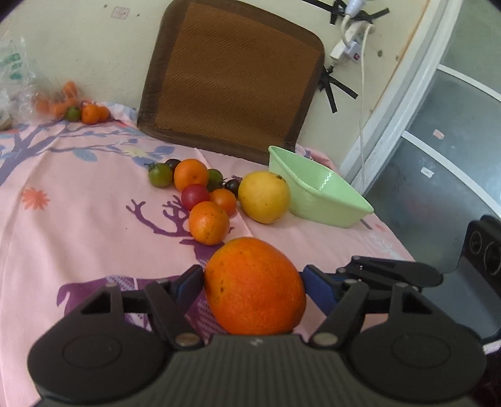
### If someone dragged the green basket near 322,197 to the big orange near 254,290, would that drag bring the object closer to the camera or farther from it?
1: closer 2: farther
1: closer

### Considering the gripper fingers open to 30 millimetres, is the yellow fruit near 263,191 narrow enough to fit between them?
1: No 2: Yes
1: No

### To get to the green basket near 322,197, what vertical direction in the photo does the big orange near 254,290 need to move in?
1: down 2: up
2: up

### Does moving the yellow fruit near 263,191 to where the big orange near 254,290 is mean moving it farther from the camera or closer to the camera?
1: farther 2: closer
2: closer

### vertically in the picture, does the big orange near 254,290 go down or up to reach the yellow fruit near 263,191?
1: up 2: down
1: up

